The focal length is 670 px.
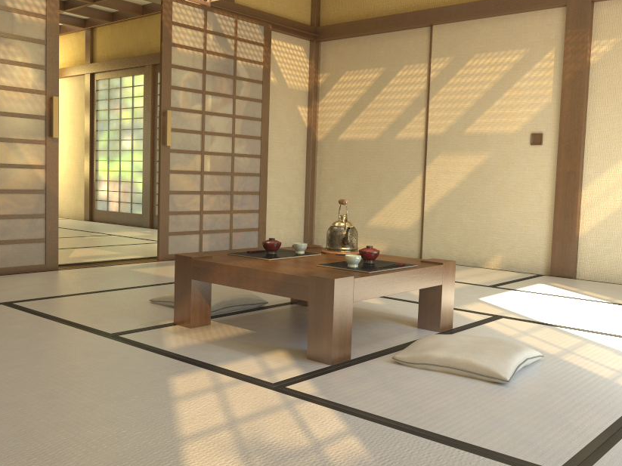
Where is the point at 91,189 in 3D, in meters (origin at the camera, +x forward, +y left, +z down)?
(10.16, 3.34, -0.66)

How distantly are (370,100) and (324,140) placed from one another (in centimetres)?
71

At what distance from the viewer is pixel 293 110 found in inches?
279

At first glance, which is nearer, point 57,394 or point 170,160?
point 57,394

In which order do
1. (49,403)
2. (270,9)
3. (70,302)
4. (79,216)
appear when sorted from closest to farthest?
(49,403)
(70,302)
(270,9)
(79,216)

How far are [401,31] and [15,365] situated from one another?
17.0ft

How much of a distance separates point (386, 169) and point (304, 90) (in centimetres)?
129

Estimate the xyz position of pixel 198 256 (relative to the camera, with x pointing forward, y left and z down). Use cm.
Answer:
(324, 55, 11)

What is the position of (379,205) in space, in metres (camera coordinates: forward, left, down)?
(6.83, -0.69, -0.28)

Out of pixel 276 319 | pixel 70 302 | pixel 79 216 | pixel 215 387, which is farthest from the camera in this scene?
pixel 79 216

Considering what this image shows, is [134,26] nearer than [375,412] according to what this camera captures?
No

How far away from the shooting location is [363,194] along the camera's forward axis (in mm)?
6951

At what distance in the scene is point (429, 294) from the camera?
11.1ft

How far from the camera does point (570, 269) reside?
5526 millimetres

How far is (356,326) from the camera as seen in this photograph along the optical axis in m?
3.41

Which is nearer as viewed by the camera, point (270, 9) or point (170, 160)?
point (170, 160)

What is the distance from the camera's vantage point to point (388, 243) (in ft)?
22.3

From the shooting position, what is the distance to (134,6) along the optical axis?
29.4 feet

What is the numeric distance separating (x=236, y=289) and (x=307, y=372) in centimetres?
143

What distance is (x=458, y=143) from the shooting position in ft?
20.4

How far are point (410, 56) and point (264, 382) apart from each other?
4823 millimetres

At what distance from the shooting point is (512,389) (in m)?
2.46

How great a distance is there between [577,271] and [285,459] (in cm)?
443
